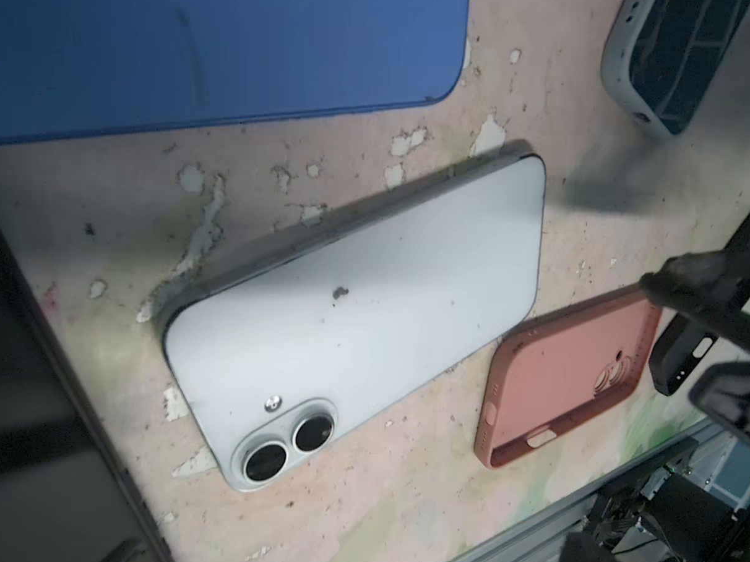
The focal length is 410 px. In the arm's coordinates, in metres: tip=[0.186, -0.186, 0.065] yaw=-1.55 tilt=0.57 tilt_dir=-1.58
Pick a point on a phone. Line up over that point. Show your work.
Phone: at (333, 326)
Going straight down, the gripper lands at: (261, 419)
Offset right in the image: about 0.026 m
Offset up in the image: about 0.022 m
Image right, in the arm's axes = (cos(yaw), sin(yaw)) = (cos(-1.55), sin(-1.55)) = (0.021, -1.000)
Image up, in the arm's axes = (-sin(yaw), cos(yaw)) = (1.000, 0.021)
Move = offset right * image right + offset up * image up = 0.026 * (0.021, -1.000) + 0.022 * (1.000, 0.021) = (0.023, -0.026) m
New position = tip + move = (0.186, -0.186) + (0.023, -0.026) = (0.209, -0.212) m
Distance to move = sqrt(0.023^2 + (-0.026)^2) = 0.035 m
Lined up already (within 0.02 m)? 0.035 >= 0.02, so no
